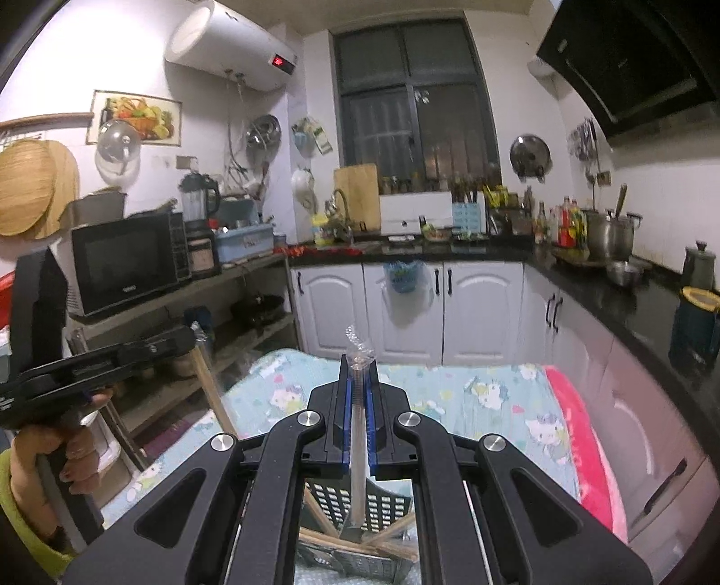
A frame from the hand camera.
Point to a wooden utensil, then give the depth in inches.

(209, 388), 7.4 inches

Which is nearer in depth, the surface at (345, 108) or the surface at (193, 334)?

The surface at (193, 334)

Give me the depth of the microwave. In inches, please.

~24.5 inches

